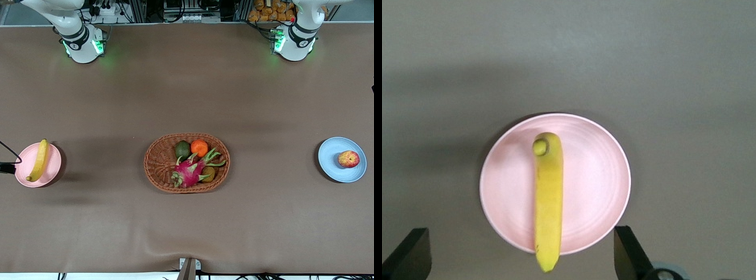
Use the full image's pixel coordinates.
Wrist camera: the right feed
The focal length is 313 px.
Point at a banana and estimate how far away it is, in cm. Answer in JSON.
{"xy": [548, 198], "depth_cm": 36.5}
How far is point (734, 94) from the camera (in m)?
0.415
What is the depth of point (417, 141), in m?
0.399
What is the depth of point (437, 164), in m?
0.407
